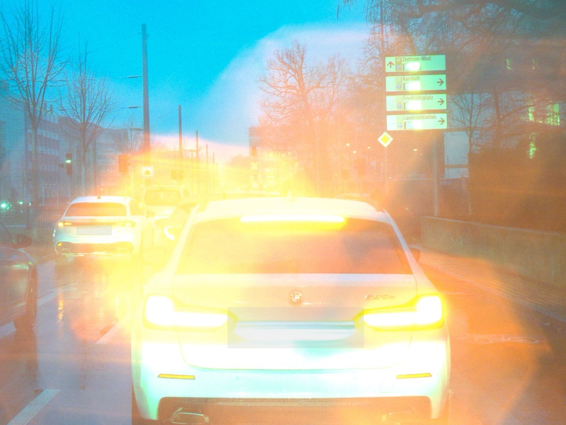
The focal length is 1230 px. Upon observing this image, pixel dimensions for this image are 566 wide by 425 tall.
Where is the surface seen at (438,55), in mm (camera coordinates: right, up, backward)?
(5456, 5471, -43193)

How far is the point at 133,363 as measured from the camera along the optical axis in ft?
20.9

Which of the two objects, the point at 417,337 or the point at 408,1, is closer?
the point at 417,337

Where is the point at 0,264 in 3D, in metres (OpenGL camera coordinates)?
(-2.56, -0.46, -11.09)

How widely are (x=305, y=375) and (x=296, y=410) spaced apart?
181mm

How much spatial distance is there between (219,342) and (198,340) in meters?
0.12

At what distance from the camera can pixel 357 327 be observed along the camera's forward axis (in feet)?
21.0

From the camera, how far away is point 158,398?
634cm

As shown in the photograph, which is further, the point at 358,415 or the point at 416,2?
the point at 416,2

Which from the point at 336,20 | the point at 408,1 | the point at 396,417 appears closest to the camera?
the point at 396,417

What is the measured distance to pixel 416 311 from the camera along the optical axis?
6389 millimetres

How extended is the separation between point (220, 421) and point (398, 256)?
1.24 m

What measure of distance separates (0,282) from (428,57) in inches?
1050

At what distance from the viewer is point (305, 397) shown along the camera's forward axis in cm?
629

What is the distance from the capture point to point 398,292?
20.9ft

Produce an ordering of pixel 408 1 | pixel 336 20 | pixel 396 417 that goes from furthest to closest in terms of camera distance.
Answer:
pixel 336 20
pixel 408 1
pixel 396 417

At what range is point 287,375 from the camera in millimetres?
6337

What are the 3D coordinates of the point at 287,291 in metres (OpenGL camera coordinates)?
(0.02, -0.41, -6.33)

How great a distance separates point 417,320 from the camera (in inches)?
251

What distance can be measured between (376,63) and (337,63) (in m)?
1.37

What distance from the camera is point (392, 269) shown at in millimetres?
6387

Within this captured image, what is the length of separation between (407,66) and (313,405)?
3025 cm
